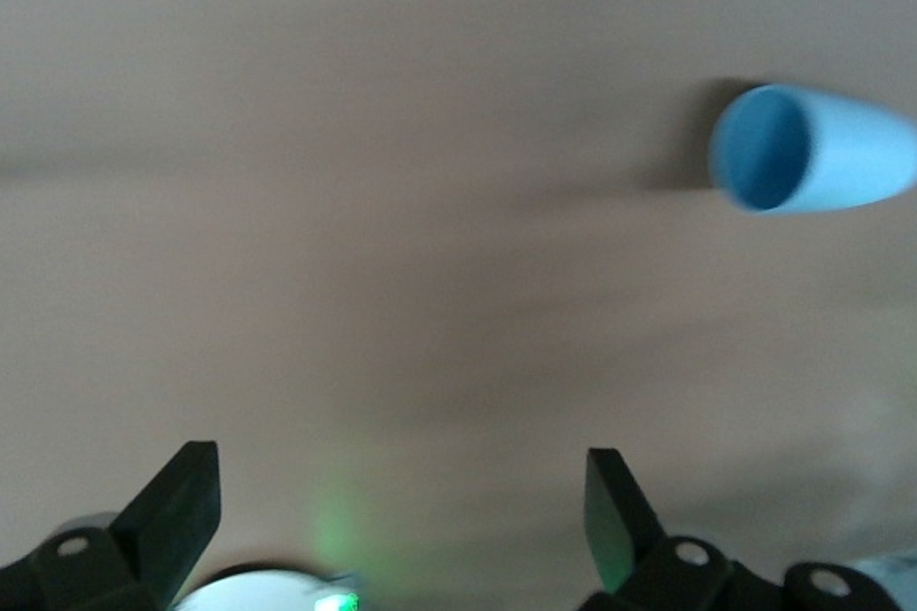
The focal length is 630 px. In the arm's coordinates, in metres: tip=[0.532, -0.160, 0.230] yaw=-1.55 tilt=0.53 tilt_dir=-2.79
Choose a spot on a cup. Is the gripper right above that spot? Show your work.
Cup: pixel (818, 151)
Where the gripper would land: (344, 126)
Error right in the image ≈ 0.254 m
Error up in the image ≈ -0.006 m
Image right, in the arm's axes = (cos(yaw), sin(yaw)) = (cos(-1.55), sin(-1.55)) = (0.021, -1.000)
Image up, in the arm's axes = (-sin(yaw), cos(yaw)) = (1.000, 0.021)
Move = error right · image right + error up · image up = 0.254 · (0.021, -1.000) + (-0.006) · (1.000, 0.021) = (-0.001, -0.254) m
New position = tip + move = (0.532, -0.160) + (-0.001, -0.254) = (0.531, -0.414) m
Length of the move = √((-0.001)² + (-0.254)²) = 0.254 m
Lined up (within 0.02 m)? 0.254 ≥ 0.02, so no
